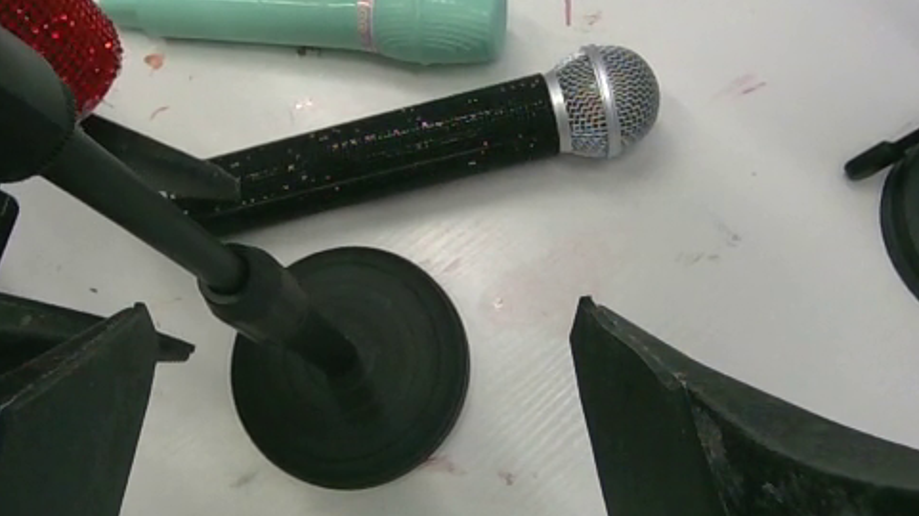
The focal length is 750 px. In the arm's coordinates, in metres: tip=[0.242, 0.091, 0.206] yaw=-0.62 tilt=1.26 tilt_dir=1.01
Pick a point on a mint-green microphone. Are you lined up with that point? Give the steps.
Mint-green microphone: pixel (428, 20)
Where the gripper would land if lowered vertically: (459, 434)
Offset right in the picture ≈ -0.002 m
Offset up in the picture ≈ 0.188 m
Picture right, in the arm's axes = (cos(yaw), sin(yaw)) = (cos(-0.62), sin(-0.62)) = (0.814, -0.581)
Picture up, in the arm's axes = (-sin(yaw), cos(yaw)) = (0.581, 0.814)
Move = offset right · picture right + offset up · picture up = -0.002 · (0.814, -0.581) + 0.188 · (0.581, 0.814) = (0.108, 0.154) m
Goal = tip + move = (0.242, 0.091) + (0.108, 0.154) = (0.350, 0.245) m
Length of the move = √(0.108² + 0.154²) = 0.188 m
Lined up (within 0.02 m)? 0.188 ≥ 0.02, so no
